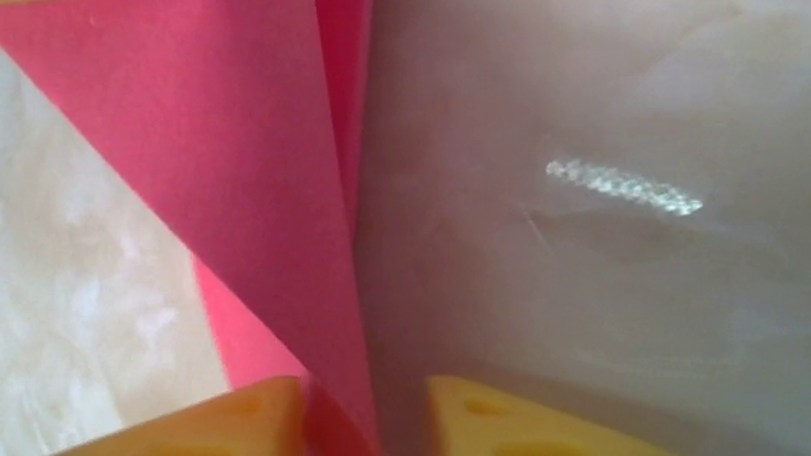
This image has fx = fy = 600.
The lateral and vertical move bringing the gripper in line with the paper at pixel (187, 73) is 0.020 metres left and 0.054 metres up.
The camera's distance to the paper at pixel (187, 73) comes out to 0.066 metres.
